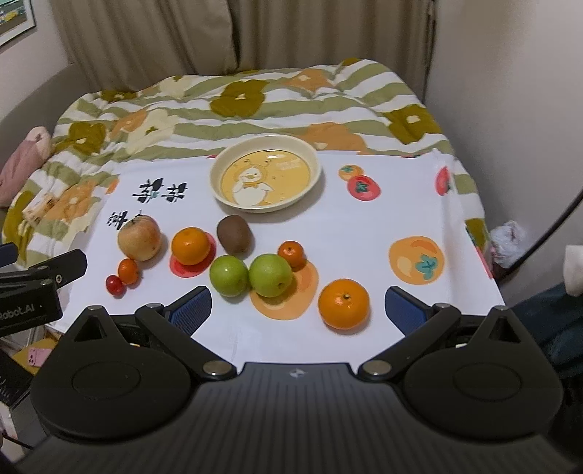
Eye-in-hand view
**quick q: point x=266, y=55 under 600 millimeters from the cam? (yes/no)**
No.

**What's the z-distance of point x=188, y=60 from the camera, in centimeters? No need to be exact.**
126 centimeters.

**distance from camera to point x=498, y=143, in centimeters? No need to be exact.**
75 centimeters.

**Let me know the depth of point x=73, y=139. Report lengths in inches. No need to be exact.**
37 inches.

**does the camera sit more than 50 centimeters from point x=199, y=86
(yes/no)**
Yes.

